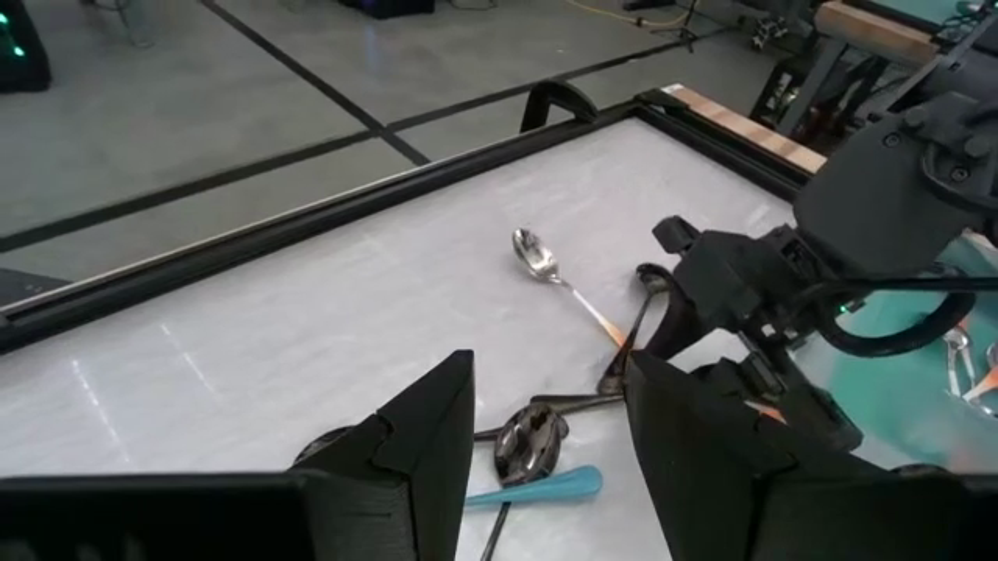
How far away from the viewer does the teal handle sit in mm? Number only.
301
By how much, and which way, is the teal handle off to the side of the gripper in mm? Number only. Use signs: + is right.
33
